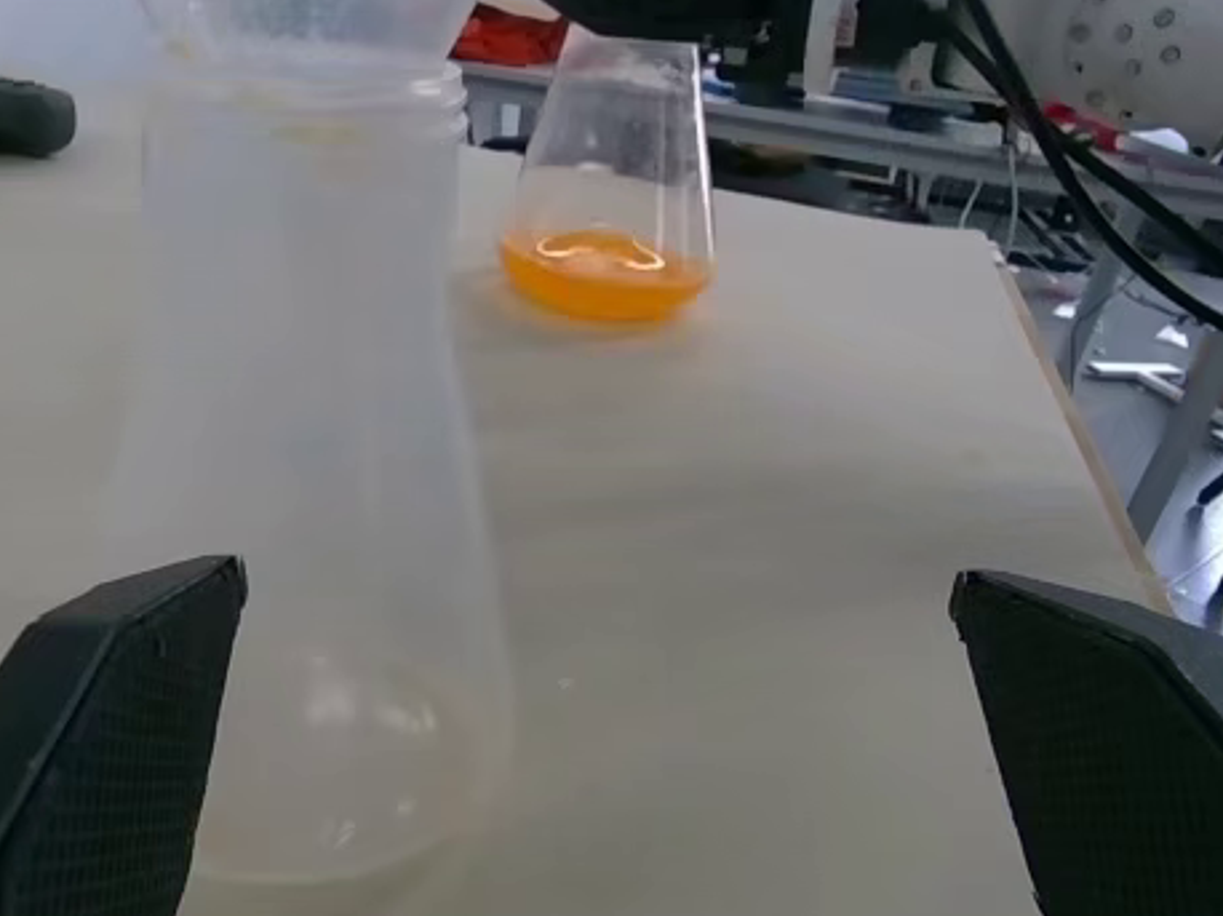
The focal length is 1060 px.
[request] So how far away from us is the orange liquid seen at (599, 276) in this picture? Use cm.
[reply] The depth is 45.6 cm.
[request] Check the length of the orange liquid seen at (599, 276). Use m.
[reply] Somewhere around 0.091 m.
